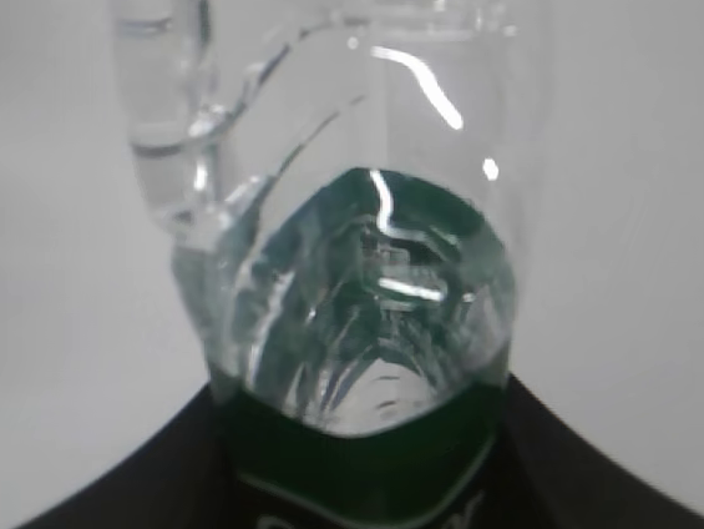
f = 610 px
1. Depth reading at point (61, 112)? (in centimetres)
approx. 28.0 cm
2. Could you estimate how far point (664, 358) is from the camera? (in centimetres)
approx. 42.1 cm
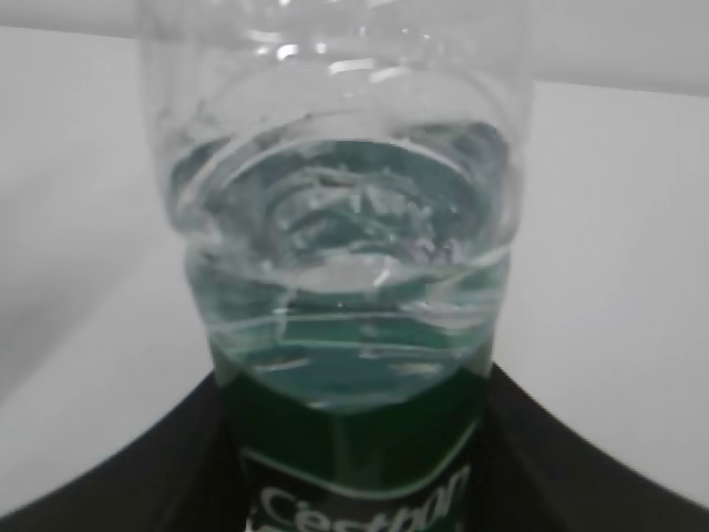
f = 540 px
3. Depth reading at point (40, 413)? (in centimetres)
approx. 23.7 cm
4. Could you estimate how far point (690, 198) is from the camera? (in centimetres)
approx. 32.2 cm
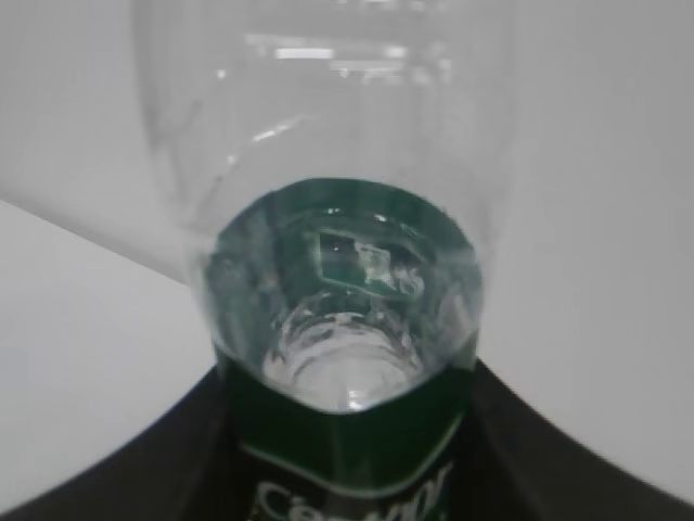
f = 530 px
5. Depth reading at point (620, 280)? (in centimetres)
approx. 44.9 cm
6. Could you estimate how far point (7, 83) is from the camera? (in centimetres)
approx. 58.5 cm
